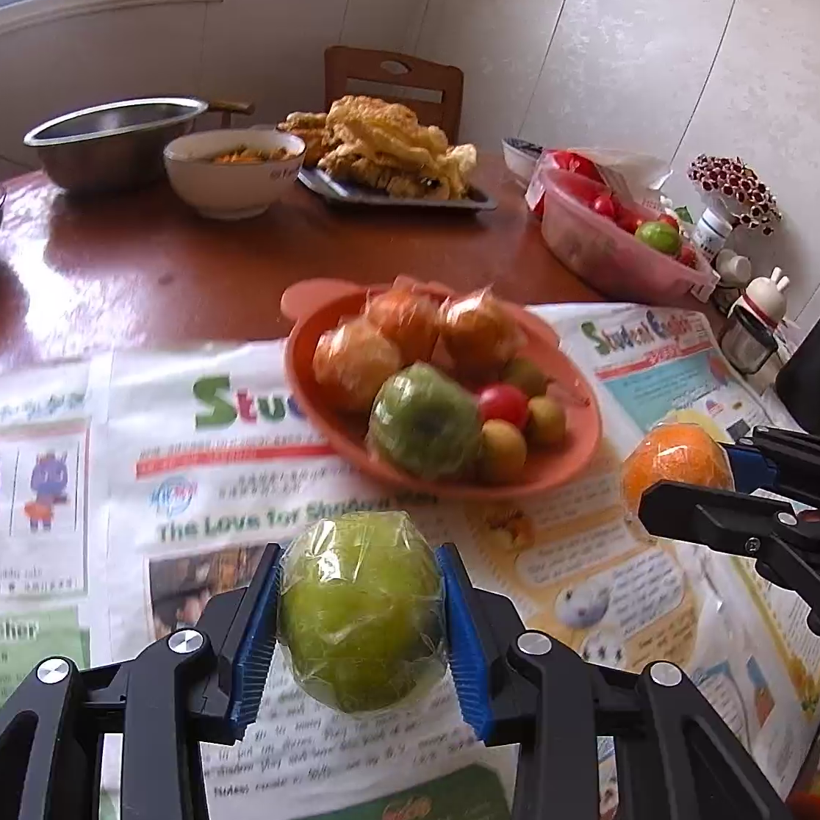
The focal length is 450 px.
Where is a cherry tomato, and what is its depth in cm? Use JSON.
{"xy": [502, 403], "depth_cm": 19.6}
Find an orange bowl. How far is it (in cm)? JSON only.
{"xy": [319, 303], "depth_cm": 21.5}
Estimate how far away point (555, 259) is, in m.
0.388
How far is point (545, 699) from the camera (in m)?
0.063
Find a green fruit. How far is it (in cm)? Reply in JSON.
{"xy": [359, 578], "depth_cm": 9.2}
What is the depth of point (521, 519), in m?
0.191
